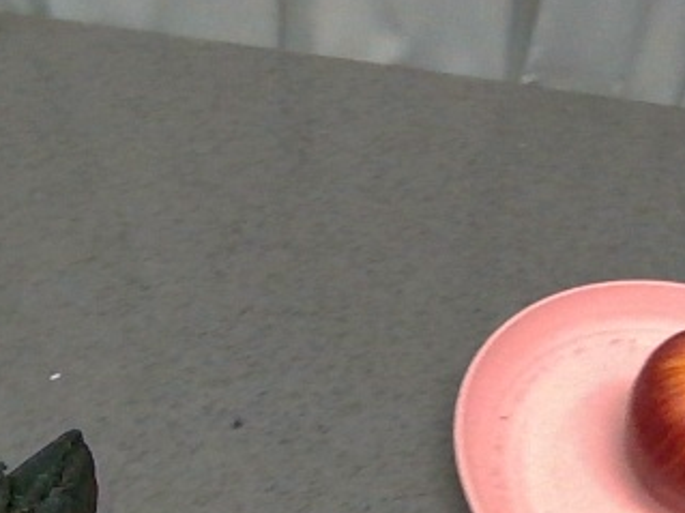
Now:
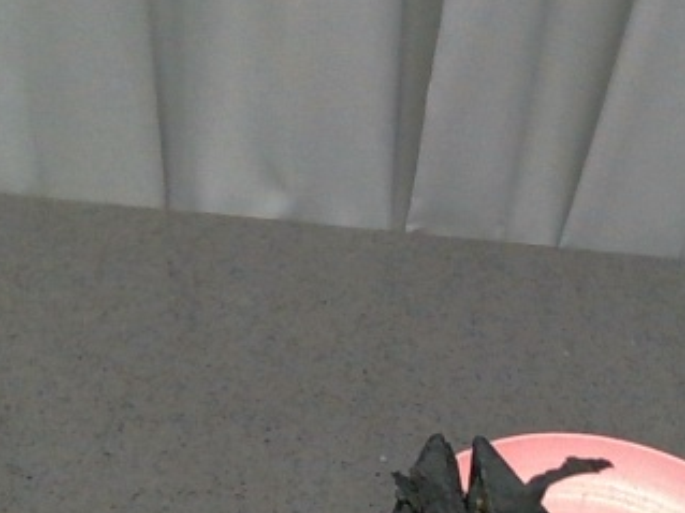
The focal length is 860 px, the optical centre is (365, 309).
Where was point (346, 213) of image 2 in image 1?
[462, 62]
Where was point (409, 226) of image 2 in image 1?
[524, 77]
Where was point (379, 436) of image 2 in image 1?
[480, 276]
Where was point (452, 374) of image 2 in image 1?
[558, 223]
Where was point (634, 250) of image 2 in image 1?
out of view
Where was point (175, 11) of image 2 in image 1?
out of view
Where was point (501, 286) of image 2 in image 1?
[616, 142]
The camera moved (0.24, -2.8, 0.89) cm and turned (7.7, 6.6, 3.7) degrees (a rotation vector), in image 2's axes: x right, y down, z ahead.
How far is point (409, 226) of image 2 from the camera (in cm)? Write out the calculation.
Same point in image 1: (524, 77)
Lens distortion: small
With the camera's turn undone = (524, 77) rotated by (-7.7, -6.6, -3.7) degrees = (409, 193)
Parallax in y = 193 - 226 = -33 px
Pixels from centre = 193 - 309 = -116 px
Depth = (focal length * move down - pixels from centre * move ahead) / parallax = (860 * (-2.8) - (-116) * 0.89) / (-33) = (-2408 - (-103.24)) / (-33) = -2304.76 / (-33) = 69.8 cm
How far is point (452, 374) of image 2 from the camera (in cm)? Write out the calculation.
Same point in image 1: (558, 223)
Lens distortion: small
With the camera's turn undone = (558, 223) rotated by (-7.7, -6.6, -3.7) degrees = (453, 331)
Parallax in y = 331 - 374 = -43 px
Pixels from centre = 331 - 309 = 22 px
Depth = (focal length * move down - pixels from centre * move ahead) / parallax = (860 * (-2.8) - 22 * 0.89) / (-43) = (-2408 - 19.58) / (-43) = -2427.58 / (-43) = 56.5 cm
